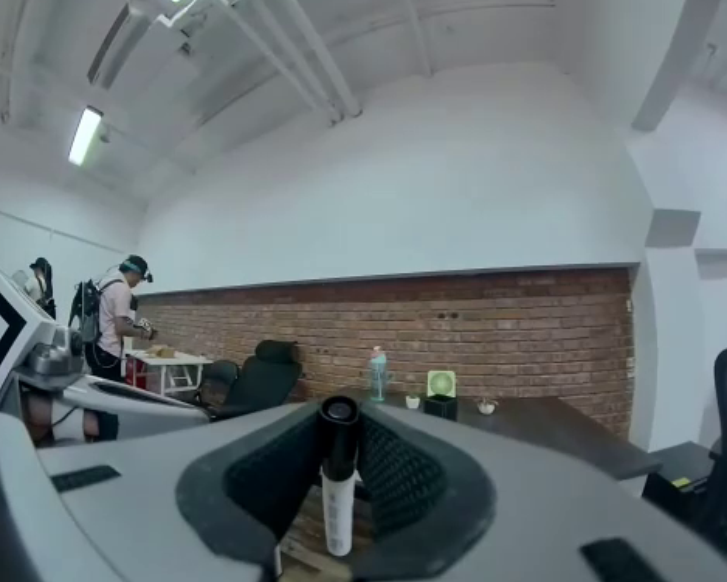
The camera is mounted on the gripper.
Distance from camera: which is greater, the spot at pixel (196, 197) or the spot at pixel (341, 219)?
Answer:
The spot at pixel (196, 197).
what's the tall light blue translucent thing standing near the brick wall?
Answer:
It looks like a light blue water bottle.
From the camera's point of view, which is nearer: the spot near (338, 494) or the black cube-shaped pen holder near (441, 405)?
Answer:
The spot near (338, 494).
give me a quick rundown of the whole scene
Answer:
It's an indoor workspace with white upper walls, a brick lower wall and exposed pipes along the ceiling. A dark desk with a few small items runs along the bricks, with a black office chair to its left. Further left, people wearing backpacks are standing, one of them at a white table.
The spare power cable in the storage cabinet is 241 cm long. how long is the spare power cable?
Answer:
The spare power cable is 241 cm long.
